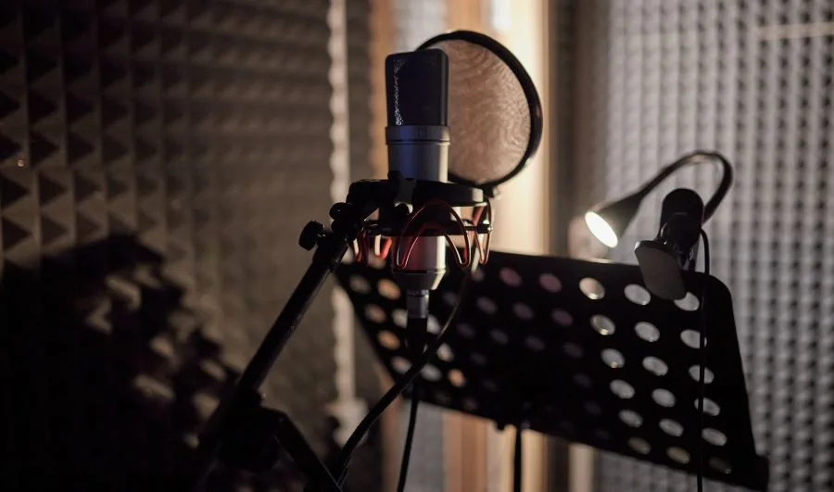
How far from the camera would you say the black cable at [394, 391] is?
Looks like 86 cm.
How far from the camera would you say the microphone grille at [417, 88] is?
Looks like 85 cm.
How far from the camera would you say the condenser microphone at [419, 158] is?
Looks like 86 cm.
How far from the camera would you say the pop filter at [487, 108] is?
Looks like 97 cm.
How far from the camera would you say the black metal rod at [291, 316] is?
Looks like 76 cm.
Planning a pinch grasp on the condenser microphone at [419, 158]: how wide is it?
Close to 5 cm.
